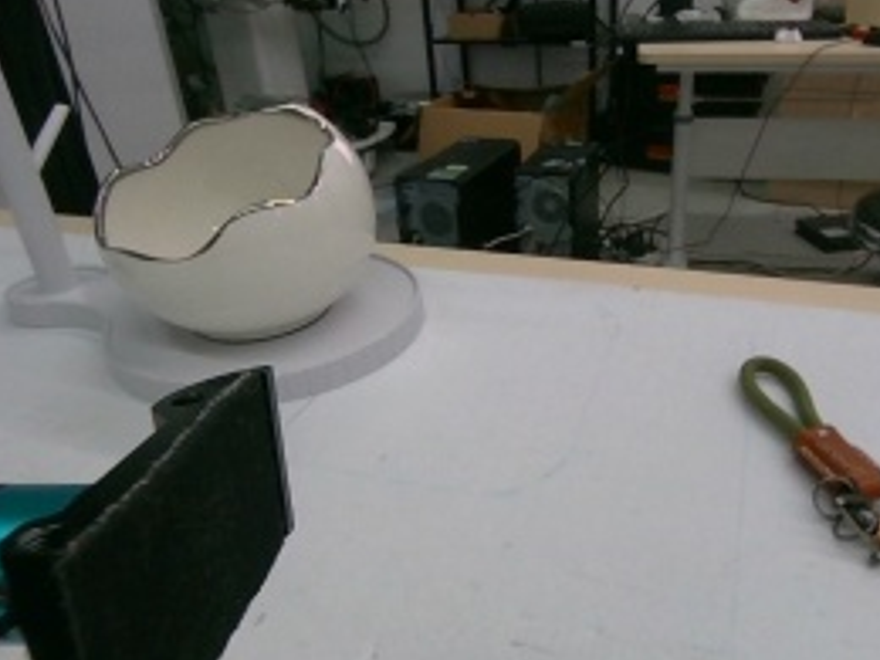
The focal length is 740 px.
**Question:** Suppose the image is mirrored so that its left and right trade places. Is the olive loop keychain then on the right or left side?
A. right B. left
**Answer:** B

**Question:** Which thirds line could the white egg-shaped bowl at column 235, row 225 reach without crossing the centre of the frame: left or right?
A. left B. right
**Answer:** A

